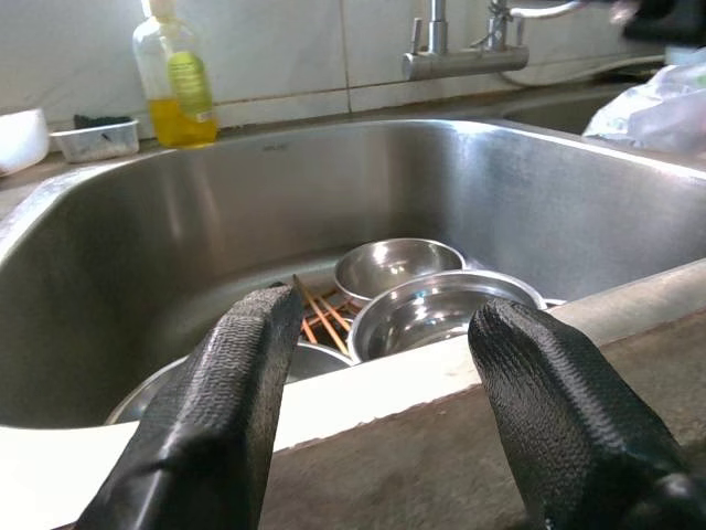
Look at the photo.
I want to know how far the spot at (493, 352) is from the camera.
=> 9 cm
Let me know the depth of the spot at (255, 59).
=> 55 cm
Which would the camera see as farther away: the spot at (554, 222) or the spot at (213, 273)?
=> the spot at (213, 273)
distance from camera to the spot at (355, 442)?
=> 11 cm
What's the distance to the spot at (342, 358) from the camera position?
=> 38 cm
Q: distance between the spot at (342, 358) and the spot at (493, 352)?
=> 30 cm
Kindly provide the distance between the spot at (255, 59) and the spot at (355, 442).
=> 55 cm
